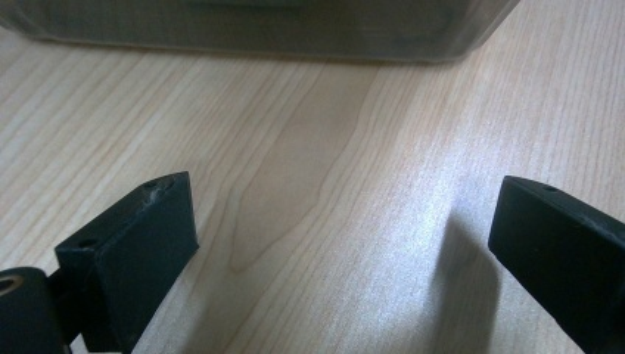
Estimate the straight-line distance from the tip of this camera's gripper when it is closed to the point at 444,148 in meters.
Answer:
0.04

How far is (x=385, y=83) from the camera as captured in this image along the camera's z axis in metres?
0.13

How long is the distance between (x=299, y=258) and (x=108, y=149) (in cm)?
7.7

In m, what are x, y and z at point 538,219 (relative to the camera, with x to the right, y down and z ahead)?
(0.051, 0.009, 0.072)

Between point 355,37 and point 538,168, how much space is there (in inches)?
3.22

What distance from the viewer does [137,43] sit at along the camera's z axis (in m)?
0.13

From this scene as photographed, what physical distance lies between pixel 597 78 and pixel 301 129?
123 millimetres

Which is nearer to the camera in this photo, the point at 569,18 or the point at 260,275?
the point at 260,275

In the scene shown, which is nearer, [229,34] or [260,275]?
[260,275]

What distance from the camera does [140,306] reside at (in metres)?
0.07

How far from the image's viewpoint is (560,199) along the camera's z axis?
0.228 ft

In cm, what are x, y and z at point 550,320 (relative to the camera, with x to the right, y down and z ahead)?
(7.0, 4.2, 9.3)

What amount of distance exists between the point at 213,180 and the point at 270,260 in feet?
0.11

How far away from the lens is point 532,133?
11.9 cm

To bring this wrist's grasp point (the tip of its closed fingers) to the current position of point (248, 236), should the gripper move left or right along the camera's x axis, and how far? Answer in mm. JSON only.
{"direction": "left", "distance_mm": 30}

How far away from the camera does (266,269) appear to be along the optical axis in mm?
98

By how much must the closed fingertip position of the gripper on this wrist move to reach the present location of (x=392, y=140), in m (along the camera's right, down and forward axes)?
(0.020, -0.021, 0.003)

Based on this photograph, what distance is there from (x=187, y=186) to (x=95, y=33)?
0.09 m

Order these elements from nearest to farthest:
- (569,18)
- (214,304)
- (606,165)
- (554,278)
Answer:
(554,278) < (214,304) < (606,165) < (569,18)

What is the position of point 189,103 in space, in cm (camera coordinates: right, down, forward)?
(-4.6, -2.8, 12.0)

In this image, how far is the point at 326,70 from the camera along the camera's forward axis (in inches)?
5.04

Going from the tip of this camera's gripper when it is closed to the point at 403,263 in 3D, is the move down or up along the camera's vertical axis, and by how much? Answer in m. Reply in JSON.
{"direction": "down", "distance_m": 0.019}

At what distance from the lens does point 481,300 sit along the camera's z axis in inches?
3.77

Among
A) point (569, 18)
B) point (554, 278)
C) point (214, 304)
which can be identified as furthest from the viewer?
point (569, 18)

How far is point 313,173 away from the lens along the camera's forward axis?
0.363 ft

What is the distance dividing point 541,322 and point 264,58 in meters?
0.13

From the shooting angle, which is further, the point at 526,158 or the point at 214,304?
the point at 526,158
